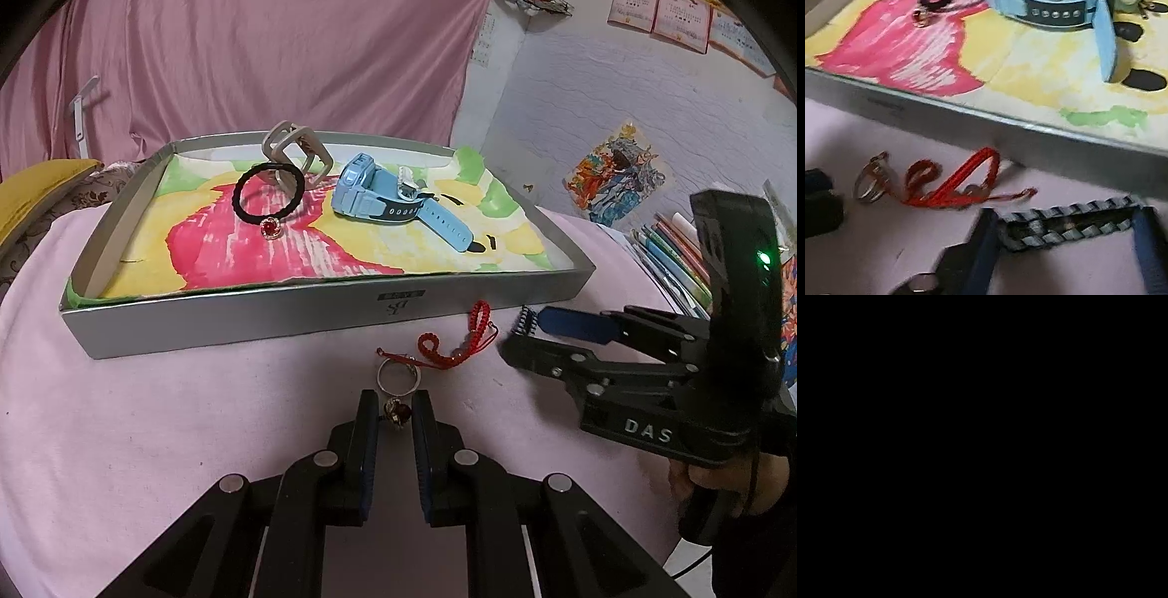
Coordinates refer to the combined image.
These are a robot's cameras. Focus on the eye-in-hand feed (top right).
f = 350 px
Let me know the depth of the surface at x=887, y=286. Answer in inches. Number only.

5.0

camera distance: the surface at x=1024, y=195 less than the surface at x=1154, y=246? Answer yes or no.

no

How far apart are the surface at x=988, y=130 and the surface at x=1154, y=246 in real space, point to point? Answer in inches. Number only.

2.8

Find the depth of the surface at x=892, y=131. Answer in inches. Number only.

6.9

